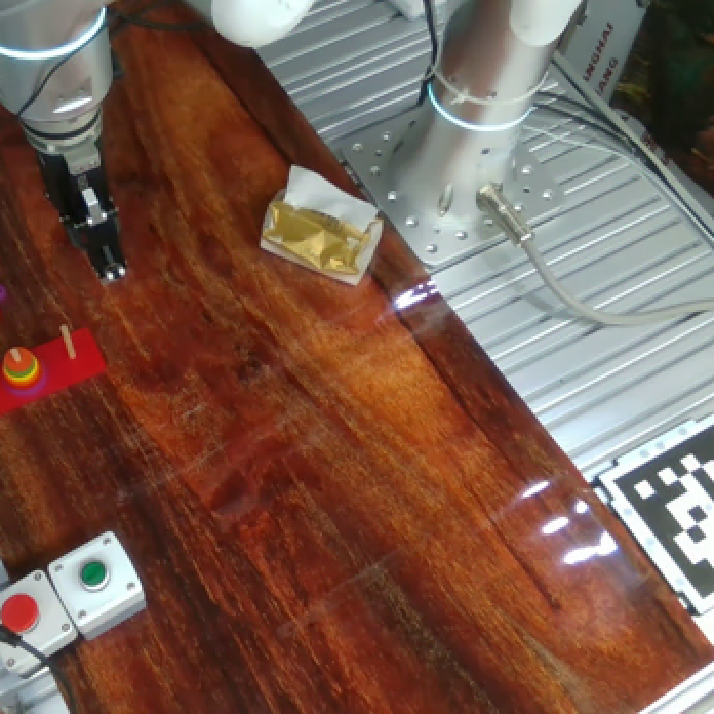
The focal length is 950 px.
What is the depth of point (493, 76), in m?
1.012
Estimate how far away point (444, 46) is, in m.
1.037
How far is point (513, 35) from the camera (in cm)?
95.8
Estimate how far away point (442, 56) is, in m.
1.045
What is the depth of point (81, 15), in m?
0.673
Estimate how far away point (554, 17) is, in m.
0.945
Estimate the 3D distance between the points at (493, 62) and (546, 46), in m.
0.057
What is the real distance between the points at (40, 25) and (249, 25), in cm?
14.7
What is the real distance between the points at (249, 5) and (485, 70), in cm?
46.8
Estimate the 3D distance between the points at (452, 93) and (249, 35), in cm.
47.6
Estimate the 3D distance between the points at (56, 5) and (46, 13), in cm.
0.9
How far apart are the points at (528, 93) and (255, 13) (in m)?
0.528
